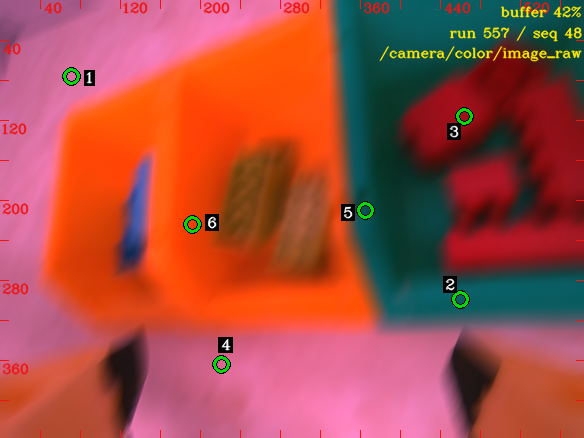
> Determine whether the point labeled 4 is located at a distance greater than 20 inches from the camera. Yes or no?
no
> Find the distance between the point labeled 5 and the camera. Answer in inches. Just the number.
6.3
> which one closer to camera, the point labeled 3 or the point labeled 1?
point labeled 3
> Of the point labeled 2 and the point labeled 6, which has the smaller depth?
point labeled 2
